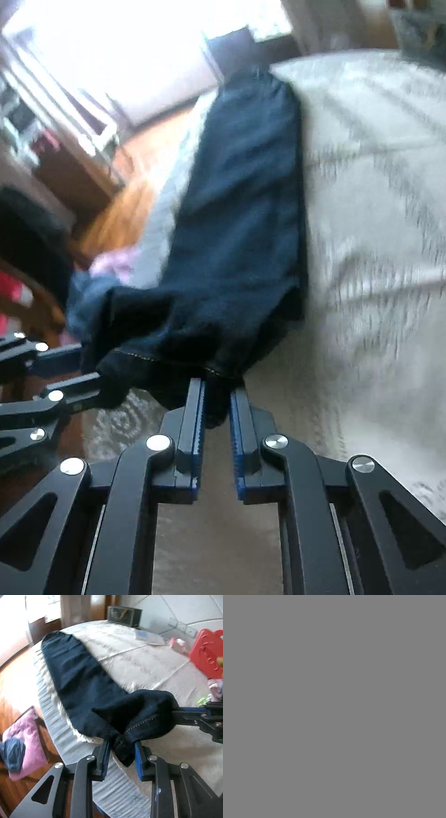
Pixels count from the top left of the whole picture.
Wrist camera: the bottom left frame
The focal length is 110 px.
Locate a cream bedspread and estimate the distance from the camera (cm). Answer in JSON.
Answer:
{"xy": [138, 663], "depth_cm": 35.9}

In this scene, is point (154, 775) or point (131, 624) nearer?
point (154, 775)

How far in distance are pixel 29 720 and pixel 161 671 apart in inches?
29.65

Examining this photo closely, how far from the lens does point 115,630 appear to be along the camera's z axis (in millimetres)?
575

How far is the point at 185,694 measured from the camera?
0.29m

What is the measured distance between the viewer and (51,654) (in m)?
0.40

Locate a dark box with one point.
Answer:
(124, 615)

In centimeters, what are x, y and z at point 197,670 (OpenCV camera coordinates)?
(42.8, -19.0, 38.2)

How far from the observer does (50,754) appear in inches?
19.97

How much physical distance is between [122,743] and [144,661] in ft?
1.16

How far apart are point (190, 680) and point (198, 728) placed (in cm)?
21.5

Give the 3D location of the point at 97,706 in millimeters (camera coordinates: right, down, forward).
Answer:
(-32, -1, 253)

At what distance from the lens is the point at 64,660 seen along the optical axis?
363 mm

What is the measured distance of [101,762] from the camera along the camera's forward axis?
0.233 ft

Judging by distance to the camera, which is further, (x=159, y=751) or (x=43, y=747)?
(x=43, y=747)

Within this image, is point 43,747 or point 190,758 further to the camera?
point 43,747

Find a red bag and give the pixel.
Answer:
(205, 651)

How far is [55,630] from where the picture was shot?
0.56 m

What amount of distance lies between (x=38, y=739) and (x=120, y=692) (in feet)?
1.78

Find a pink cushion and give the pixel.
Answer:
(24, 732)

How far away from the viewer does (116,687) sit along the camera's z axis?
0.942ft
